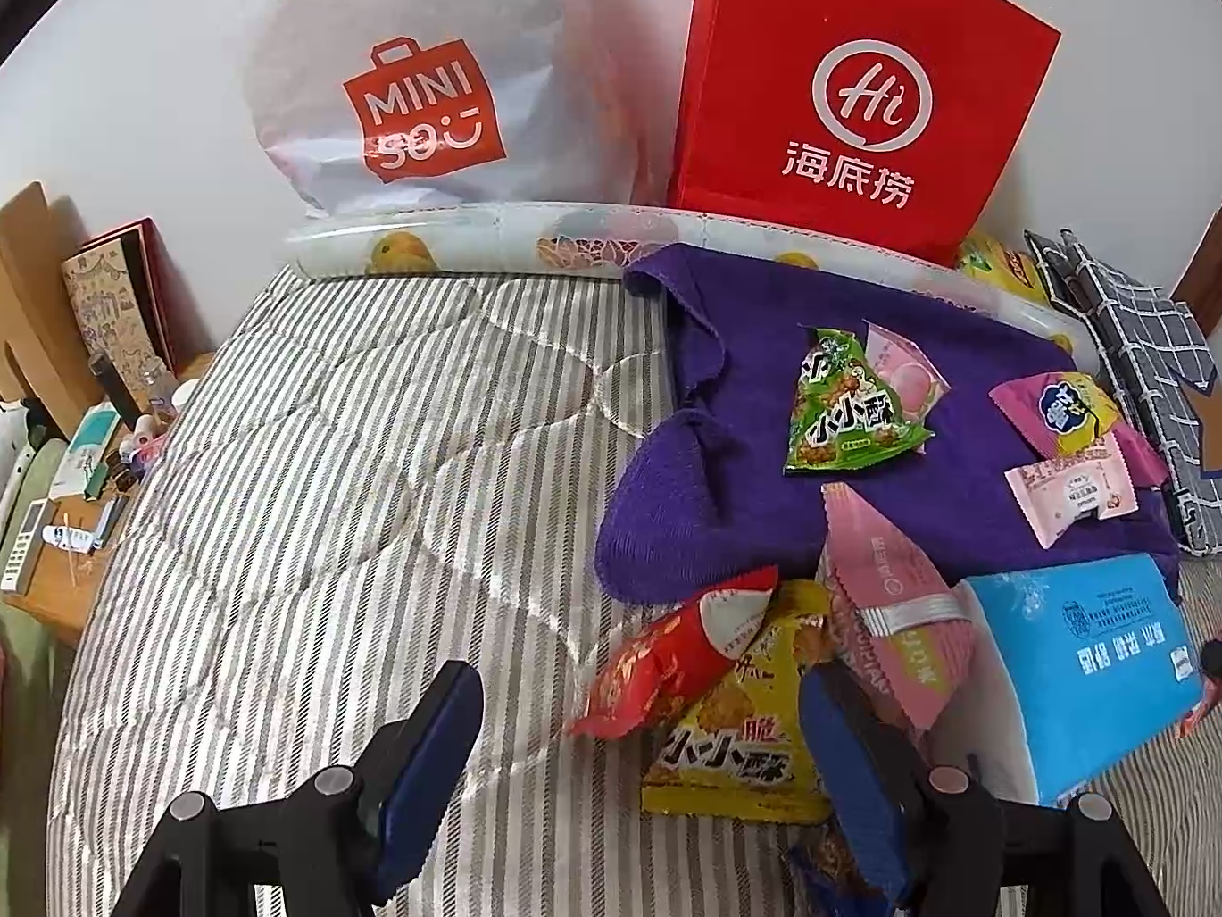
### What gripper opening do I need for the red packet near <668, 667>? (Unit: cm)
2.7 cm

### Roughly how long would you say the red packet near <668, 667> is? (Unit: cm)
7.5 cm

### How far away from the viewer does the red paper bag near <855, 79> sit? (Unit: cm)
24.0 cm

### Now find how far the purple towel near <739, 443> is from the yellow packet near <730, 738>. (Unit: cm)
14.4 cm

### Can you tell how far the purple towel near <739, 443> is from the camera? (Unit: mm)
254 mm

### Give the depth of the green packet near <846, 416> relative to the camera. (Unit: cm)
22.7 cm

